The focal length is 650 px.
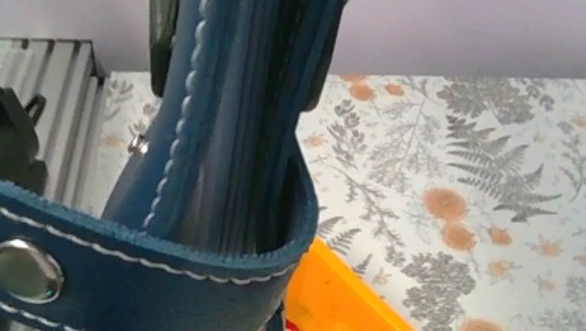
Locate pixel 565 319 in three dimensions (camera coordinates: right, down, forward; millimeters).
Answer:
(217, 123, 536)

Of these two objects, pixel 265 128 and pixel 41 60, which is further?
pixel 41 60

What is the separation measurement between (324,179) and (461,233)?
133mm

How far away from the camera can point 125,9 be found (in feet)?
2.364

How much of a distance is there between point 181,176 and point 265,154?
1.3 cm

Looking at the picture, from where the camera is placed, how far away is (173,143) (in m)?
0.091

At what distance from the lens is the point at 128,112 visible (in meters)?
0.665

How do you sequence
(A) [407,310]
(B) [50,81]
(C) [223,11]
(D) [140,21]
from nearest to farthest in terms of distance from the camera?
(C) [223,11], (A) [407,310], (B) [50,81], (D) [140,21]

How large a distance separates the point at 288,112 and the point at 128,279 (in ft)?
0.110

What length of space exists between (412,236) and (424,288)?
5.4 centimetres

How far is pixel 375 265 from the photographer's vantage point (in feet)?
1.819

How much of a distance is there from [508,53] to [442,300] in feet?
1.301

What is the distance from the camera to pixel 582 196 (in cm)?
64.4

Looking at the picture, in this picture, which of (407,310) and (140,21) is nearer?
(407,310)

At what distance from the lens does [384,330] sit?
1.400 feet

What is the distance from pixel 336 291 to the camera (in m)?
0.455

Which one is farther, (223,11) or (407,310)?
(407,310)

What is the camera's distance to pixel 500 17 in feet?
2.532

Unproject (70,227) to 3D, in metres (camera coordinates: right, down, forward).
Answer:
(-0.026, 0.007, 0.074)

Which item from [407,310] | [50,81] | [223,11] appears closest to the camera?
[223,11]

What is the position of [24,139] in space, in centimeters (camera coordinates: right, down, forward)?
(-19.0, -1.9, 44.5)

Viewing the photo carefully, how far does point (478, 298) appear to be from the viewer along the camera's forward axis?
21.28 inches
